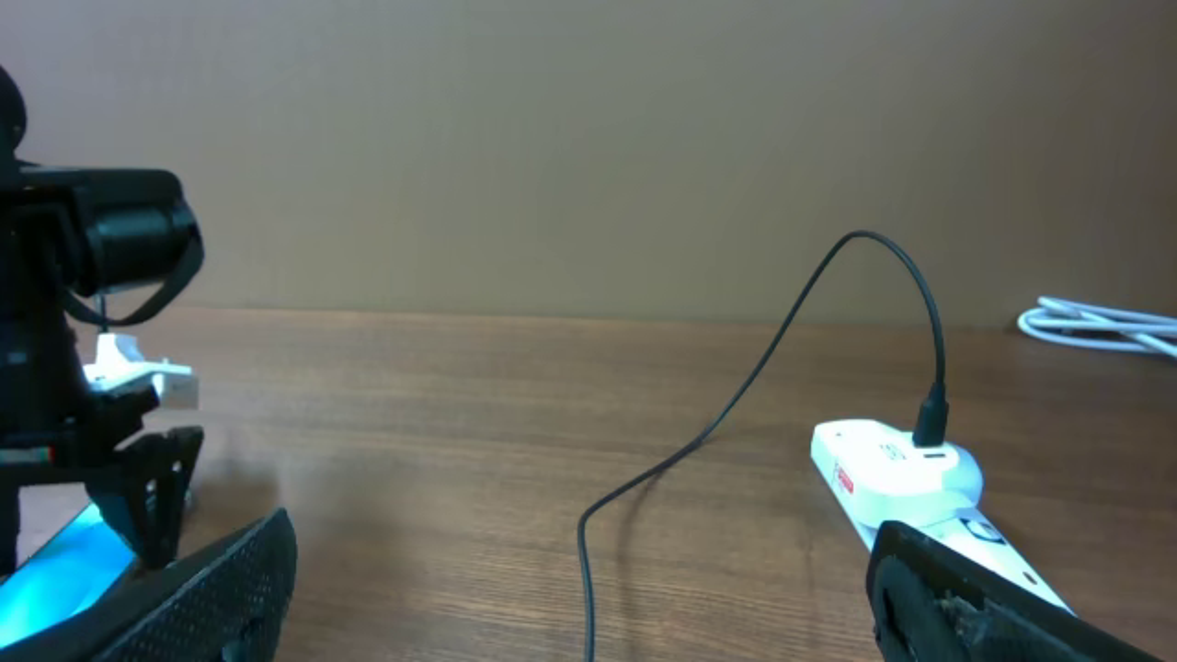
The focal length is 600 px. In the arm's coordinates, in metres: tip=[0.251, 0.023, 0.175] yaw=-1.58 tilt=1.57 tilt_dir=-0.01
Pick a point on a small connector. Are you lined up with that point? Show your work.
Small connector: pixel (933, 410)
Spot straight below the gripper: below the picture
Offset right in the picture: about 0.189 m
Offset up in the picture: about 0.212 m
Picture right, in the arm's axes = (cos(yaw), sin(yaw)) = (cos(-1.58), sin(-1.58)) = (-0.009, -1.000)
Picture up, in the arm's axes = (-sin(yaw), cos(yaw)) = (1.000, -0.009)
Move = offset right * picture right + offset up * picture up = 0.189 * (-0.009, -1.000) + 0.212 * (1.000, -0.009) = (0.210, -0.191) m
New position = tip + move = (0.251, 0.023) + (0.210, -0.191) = (0.461, -0.168) m
Length of the move = sqrt(0.210^2 + (-0.191)^2) = 0.284 m
Lined up (within 0.02 m)? 0.284 >= 0.02, so no
